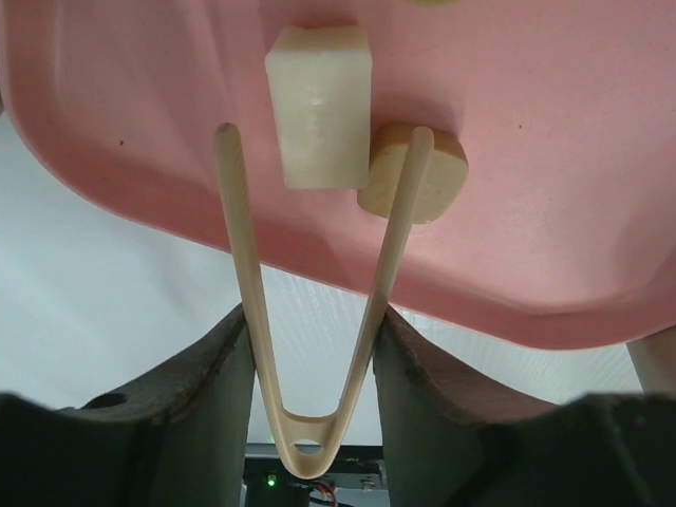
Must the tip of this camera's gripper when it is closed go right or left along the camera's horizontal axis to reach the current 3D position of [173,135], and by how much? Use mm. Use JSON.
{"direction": "left", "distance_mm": 37}

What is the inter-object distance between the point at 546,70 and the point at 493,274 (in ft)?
0.271

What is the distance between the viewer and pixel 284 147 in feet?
0.344

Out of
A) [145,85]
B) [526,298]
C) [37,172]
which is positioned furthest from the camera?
[526,298]

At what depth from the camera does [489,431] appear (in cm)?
4.5

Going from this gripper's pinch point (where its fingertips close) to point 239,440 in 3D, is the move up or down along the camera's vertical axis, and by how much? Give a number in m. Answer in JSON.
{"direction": "down", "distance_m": 0.025}

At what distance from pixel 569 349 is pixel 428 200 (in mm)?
110

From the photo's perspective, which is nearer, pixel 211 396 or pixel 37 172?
pixel 211 396

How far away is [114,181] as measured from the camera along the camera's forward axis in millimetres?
129

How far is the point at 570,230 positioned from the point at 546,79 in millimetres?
60

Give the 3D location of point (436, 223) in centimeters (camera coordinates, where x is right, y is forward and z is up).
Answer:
(3.2, 14.8, 1.0)

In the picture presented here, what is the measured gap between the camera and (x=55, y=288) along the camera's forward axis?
0.642 feet

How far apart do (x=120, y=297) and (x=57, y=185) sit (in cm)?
7.2

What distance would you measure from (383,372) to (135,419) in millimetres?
71

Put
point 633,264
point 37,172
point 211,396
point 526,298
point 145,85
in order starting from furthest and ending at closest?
point 526,298 > point 633,264 > point 37,172 > point 145,85 > point 211,396

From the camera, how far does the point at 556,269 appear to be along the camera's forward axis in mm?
166

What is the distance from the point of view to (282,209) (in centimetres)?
14.5

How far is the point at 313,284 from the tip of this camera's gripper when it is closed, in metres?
0.036

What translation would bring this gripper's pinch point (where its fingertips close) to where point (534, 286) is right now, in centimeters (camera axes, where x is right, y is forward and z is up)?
(8.3, 2.6, 0.6)

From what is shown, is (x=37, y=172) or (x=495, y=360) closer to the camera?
(x=37, y=172)

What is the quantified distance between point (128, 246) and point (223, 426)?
107mm

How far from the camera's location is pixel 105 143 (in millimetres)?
124

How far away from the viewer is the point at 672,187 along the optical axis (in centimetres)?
13.2

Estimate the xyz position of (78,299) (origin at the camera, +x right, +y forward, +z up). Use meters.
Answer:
(-0.120, 0.203, -0.021)

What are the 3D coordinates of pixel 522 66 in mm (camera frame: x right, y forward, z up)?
(41, 104, 42)

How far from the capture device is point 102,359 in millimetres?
260

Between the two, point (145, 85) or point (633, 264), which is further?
point (633, 264)
